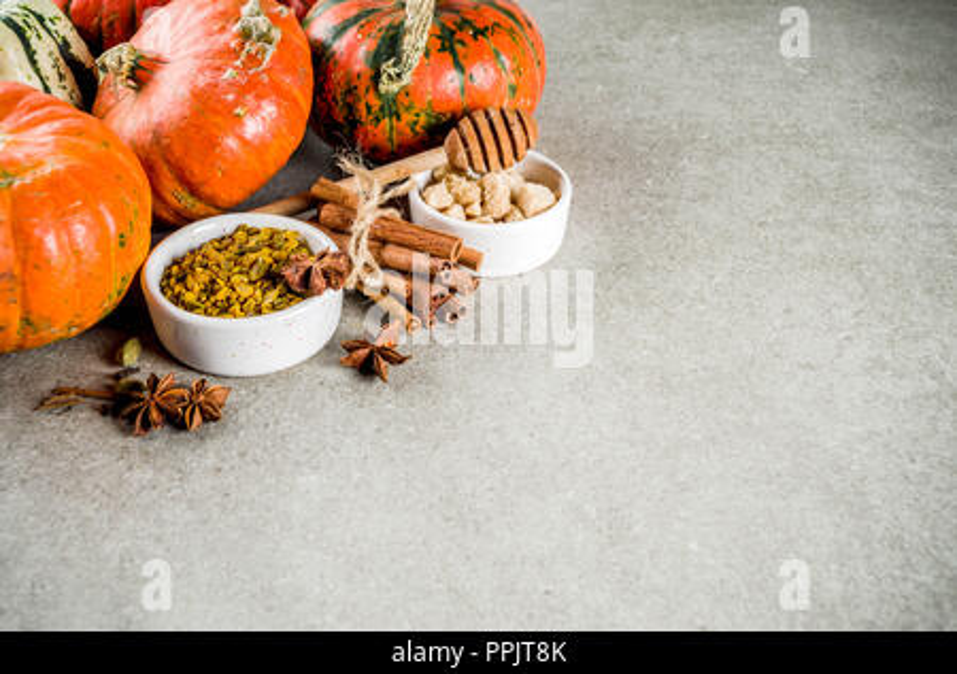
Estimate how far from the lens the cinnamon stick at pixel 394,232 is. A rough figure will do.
It's 54 cm away.
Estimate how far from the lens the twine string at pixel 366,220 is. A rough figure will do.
It's 53 cm away.
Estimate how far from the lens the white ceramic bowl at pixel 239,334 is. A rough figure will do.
It's 48 cm away.
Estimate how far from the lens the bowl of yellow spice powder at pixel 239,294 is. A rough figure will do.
It's 49 cm away.
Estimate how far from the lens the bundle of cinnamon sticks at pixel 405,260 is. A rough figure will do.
It's 54 cm away.
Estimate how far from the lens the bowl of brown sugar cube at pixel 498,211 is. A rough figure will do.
It's 55 cm away.
